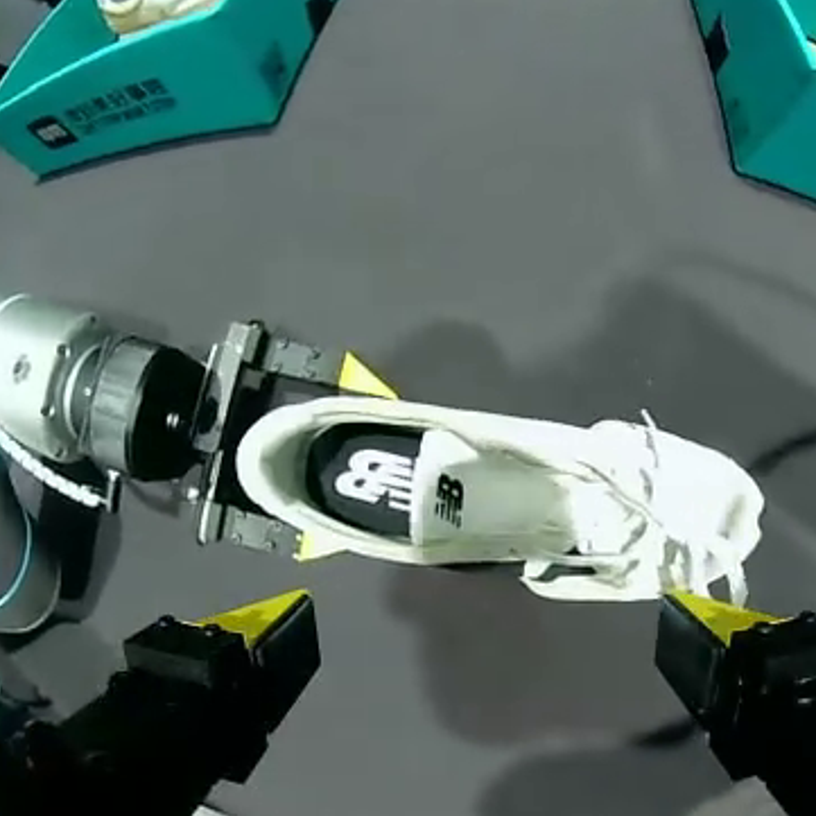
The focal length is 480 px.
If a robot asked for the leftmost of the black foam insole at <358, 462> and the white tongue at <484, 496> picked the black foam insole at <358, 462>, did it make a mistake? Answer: no
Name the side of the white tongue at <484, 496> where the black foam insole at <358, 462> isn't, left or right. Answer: right
